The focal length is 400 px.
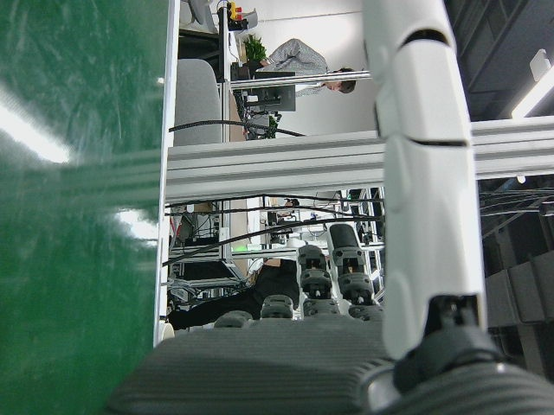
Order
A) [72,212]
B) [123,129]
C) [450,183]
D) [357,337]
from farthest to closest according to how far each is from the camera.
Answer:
[123,129], [72,212], [357,337], [450,183]

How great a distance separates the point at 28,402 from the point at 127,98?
0.210 metres

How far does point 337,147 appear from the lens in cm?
45.6

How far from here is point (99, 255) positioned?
234mm

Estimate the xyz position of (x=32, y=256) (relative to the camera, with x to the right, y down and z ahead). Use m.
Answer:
(-0.107, 0.020, 0.174)

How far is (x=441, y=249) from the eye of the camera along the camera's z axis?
68mm

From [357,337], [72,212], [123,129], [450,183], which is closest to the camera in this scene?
[450,183]

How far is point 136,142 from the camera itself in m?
0.312

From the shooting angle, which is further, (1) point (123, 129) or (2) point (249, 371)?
(1) point (123, 129)

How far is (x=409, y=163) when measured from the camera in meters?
0.073

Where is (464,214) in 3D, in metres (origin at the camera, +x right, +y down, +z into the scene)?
(0.032, 0.001, 0.069)

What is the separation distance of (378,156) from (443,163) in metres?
0.392

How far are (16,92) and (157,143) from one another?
22.3cm

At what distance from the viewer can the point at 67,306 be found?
0.649 ft

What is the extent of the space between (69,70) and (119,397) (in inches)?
7.75

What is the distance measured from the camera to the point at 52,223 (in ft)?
0.621

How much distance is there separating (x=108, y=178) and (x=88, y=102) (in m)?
0.047

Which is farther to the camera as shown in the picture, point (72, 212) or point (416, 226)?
point (72, 212)

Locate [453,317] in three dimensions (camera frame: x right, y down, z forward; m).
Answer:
(0.030, 0.018, 0.068)

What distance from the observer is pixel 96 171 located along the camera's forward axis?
0.784 feet

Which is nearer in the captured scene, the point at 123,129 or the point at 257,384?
the point at 257,384

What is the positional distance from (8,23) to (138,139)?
0.154m

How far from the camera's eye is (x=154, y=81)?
390 mm
